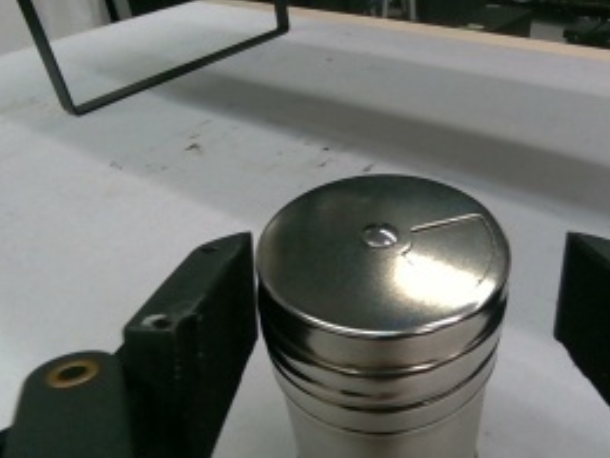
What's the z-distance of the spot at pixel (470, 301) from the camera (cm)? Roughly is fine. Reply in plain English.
6 cm or so.
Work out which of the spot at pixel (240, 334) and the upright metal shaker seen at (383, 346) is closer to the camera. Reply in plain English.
That would be the upright metal shaker seen at (383, 346).
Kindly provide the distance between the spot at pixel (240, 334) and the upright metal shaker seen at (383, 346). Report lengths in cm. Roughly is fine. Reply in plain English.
Looks like 4 cm.
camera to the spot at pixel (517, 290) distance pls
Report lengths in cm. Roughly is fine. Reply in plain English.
Looks like 18 cm.
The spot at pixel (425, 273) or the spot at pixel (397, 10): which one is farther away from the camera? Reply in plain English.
The spot at pixel (397, 10), it's more distant.
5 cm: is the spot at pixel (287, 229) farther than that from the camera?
Yes
